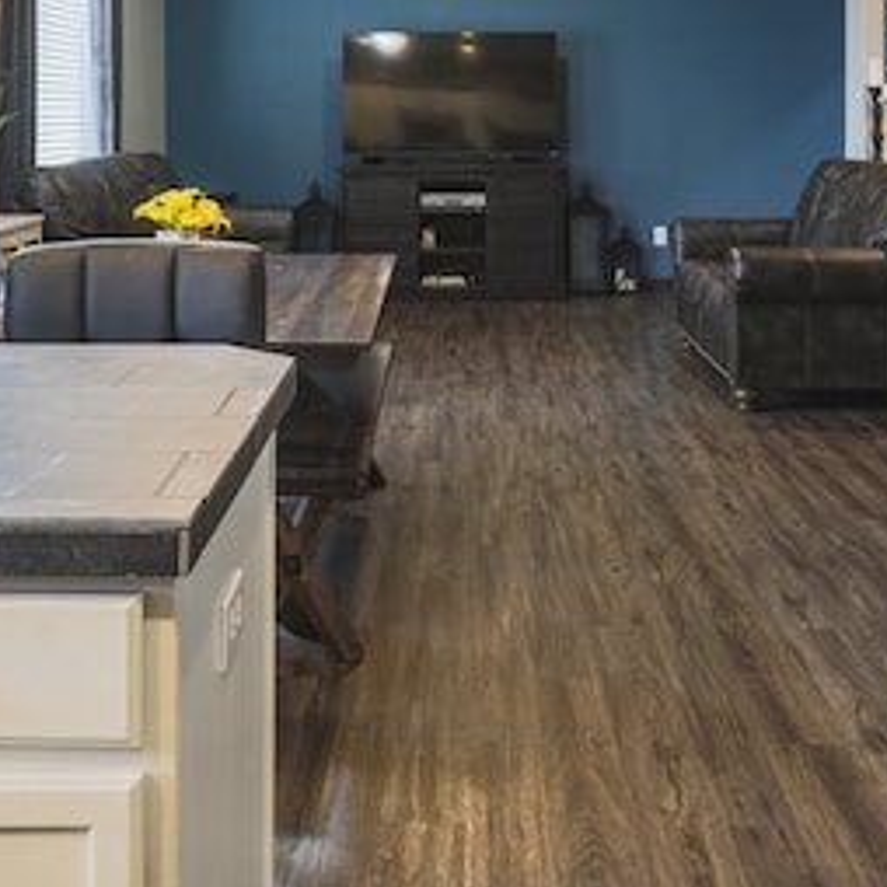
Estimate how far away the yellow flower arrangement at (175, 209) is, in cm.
429.7
